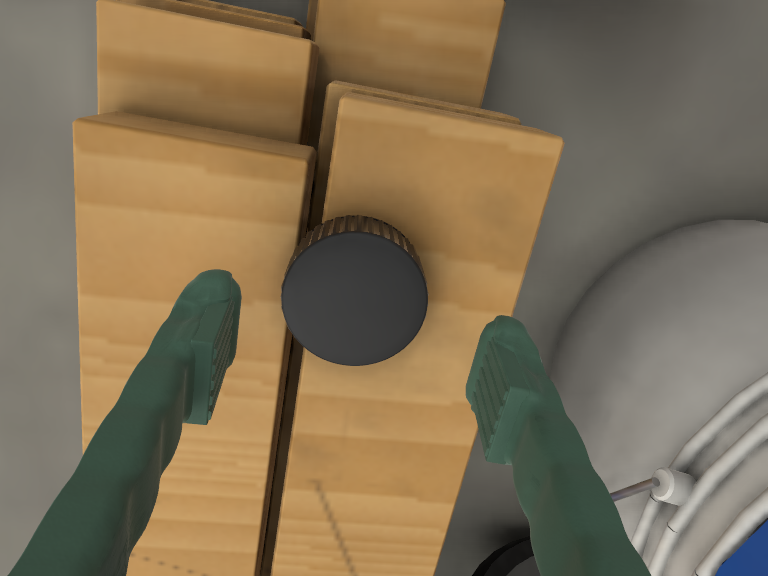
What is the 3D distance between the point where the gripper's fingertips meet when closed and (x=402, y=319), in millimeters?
36

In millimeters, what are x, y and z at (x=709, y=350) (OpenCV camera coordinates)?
(161, 31, 266)

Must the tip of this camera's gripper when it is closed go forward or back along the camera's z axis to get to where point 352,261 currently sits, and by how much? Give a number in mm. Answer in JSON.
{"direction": "forward", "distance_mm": 22}

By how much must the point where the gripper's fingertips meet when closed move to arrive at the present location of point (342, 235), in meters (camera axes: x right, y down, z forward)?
(-0.007, -0.036, 0.018)

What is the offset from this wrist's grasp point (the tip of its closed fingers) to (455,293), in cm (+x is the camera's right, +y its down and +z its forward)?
(3.9, -1.5, 5.5)

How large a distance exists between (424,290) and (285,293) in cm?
5.2

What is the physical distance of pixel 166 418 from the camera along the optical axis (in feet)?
0.373

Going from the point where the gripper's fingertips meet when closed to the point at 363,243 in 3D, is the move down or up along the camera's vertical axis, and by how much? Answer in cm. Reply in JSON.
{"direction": "up", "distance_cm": 3.4}

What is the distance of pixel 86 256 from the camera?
0.218 m

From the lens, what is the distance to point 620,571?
0.093 meters

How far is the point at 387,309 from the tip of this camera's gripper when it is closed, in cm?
3.3

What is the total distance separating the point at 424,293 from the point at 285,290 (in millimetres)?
52

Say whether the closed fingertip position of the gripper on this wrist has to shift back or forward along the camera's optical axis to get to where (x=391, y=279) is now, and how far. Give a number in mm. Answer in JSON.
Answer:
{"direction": "forward", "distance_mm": 26}

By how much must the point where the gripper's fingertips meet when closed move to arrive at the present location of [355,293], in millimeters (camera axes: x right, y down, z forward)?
(-3, -15, 27)

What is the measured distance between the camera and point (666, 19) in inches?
13.07

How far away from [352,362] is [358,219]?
2.23 inches

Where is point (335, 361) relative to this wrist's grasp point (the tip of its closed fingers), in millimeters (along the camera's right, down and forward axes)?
(-11, 12, 38)

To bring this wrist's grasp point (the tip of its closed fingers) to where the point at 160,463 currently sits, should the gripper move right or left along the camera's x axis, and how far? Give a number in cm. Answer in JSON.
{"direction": "left", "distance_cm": 3.9}

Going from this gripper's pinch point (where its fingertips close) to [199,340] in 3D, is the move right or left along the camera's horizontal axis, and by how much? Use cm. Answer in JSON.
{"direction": "left", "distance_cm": 3.7}

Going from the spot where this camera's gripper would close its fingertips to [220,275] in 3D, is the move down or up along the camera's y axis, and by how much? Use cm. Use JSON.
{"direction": "up", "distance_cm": 2.1}
